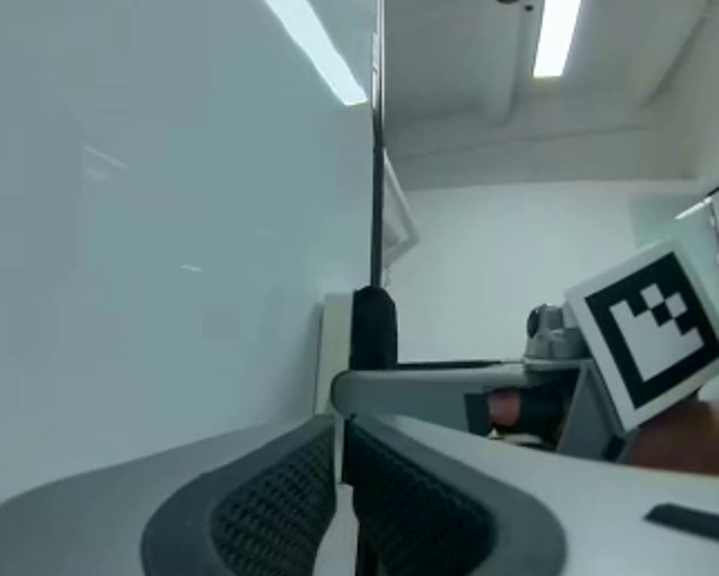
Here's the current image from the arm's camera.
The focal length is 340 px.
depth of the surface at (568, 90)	282.5cm.
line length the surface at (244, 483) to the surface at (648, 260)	16.6cm.
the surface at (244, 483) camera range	7.2cm.
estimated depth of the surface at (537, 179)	298.9cm.
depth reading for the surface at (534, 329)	19.0cm.
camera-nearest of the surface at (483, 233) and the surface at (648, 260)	The surface at (648, 260).
